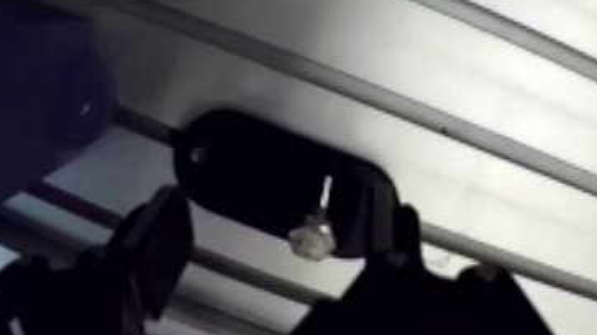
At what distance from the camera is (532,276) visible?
293 mm

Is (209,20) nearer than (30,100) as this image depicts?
No

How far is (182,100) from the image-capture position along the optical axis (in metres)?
0.279

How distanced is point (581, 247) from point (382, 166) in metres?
0.106

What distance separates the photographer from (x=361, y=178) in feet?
0.876

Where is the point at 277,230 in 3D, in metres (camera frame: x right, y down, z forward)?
(-0.009, 0.028, 0.276)

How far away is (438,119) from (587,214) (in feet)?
0.284

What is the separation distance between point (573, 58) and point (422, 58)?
2.87 inches

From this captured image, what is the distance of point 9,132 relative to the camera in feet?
0.734

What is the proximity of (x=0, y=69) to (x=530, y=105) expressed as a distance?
222mm

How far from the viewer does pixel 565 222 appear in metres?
0.279

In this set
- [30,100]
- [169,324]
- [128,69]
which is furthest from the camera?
[169,324]

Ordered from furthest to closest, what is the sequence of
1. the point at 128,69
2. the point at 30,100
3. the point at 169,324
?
1. the point at 169,324
2. the point at 128,69
3. the point at 30,100

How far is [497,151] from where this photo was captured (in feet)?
0.924

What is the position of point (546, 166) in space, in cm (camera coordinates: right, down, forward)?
(11.7, 0.0, 28.1)

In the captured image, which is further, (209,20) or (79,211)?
(79,211)

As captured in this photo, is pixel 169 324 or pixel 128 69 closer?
pixel 128 69

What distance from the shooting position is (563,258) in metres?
0.283

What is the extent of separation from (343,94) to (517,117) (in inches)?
3.10

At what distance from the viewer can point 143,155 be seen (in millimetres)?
286

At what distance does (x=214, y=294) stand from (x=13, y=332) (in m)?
0.177

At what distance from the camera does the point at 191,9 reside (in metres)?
0.269

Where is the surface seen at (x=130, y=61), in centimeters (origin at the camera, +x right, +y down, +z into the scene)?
(-7.7, -4.7, 27.7)
